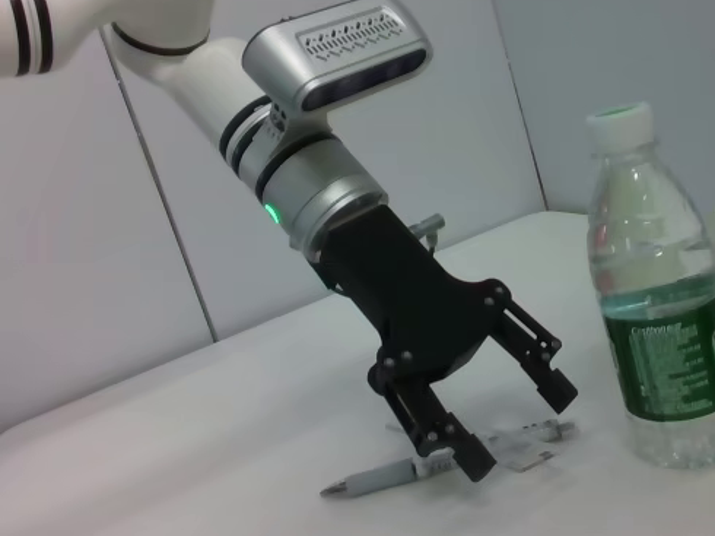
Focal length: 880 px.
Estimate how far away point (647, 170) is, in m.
0.412
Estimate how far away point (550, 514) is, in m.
0.427
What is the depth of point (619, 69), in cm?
82.2
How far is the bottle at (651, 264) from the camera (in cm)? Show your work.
Real size ~ 17.8 cm
Endpoints: (615, 108), (700, 468)
Size in pixels = sqrt((700 - 615)**2 + (468 - 108)**2) = 370 px
Depth = focal length * real size / size in pixels = 880 * 17.8 / 370 = 42.3 cm
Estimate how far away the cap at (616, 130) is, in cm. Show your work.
Real size ~ 2.9 cm
Endpoints: (591, 138), (653, 121)
Size in pixels = sqrt((653 - 591)**2 + (138 - 121)**2) = 64 px
Depth = focal length * real size / size in pixels = 880 * 2.9 / 64 = 39.9 cm
